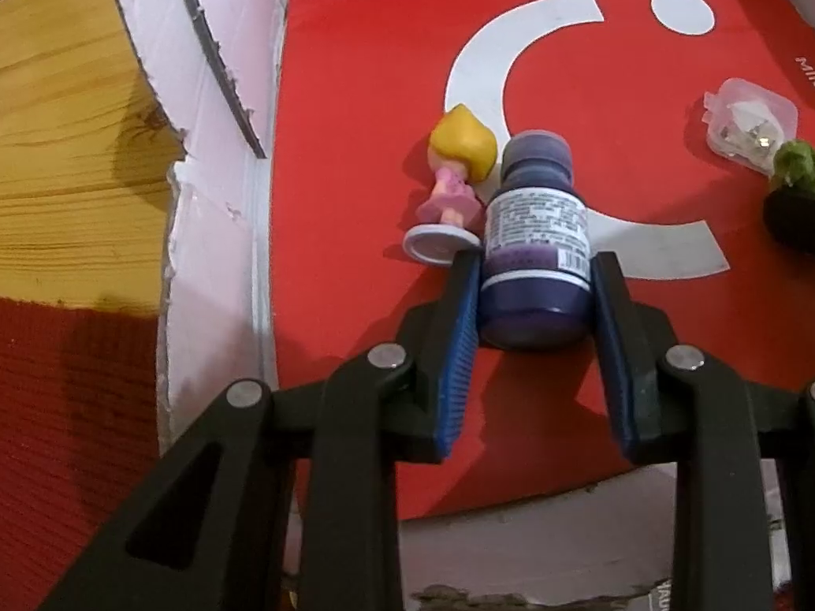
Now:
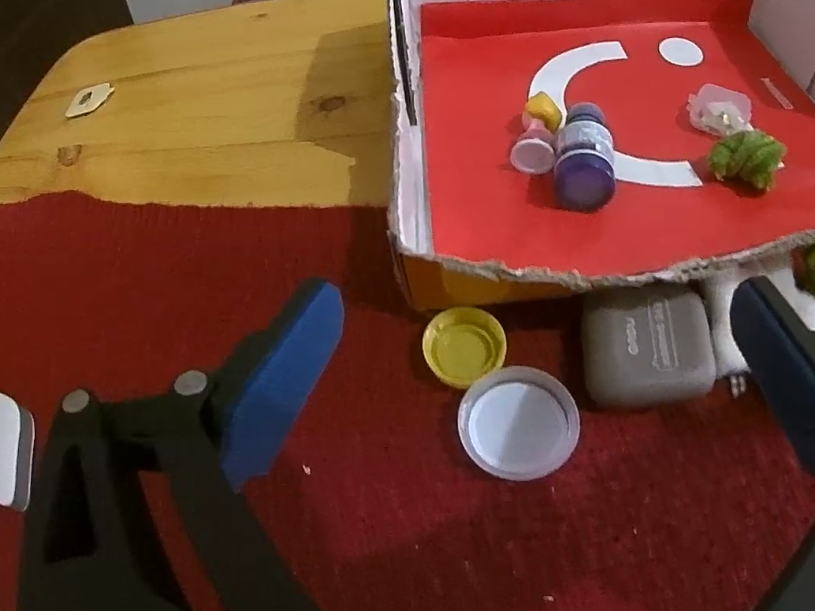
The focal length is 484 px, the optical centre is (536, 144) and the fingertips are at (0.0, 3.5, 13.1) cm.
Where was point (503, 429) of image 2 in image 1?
out of view
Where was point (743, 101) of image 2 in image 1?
[785, 107]
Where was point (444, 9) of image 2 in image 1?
out of view
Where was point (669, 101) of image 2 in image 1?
[671, 97]
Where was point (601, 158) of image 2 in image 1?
[563, 283]
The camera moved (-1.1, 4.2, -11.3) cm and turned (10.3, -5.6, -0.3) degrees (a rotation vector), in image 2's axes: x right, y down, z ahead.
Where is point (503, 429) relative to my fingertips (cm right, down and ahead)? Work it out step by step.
Same point in image 1: out of view, so can't triangulate
Estimated depth ≈ 14.7 cm
Right of the camera ≈ -1.1 cm
Down from the camera ≈ 9.9 cm
From the fingertips = (right, down, depth) - fingertips = (-1.1, 9.9, 14.7) - (0.0, 3.5, 13.1) = (-1.1, 6.4, 1.6) cm
If I closed now, would that point be between the fingertips? no
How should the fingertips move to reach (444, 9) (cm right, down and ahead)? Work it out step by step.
Same point in image 1: out of view, so can't triangulate
Estimated depth ≈ 31.0 cm
Right of the camera ≈ -6.1 cm
Down from the camera ≈ -9.0 cm
From the fingertips = (right, down, depth) - fingertips = (-6.1, -9.0, 31.0) - (0.0, 3.5, 13.1) = (-6.1, -12.5, 17.9) cm
If I closed now, would that point be between the fingertips? no
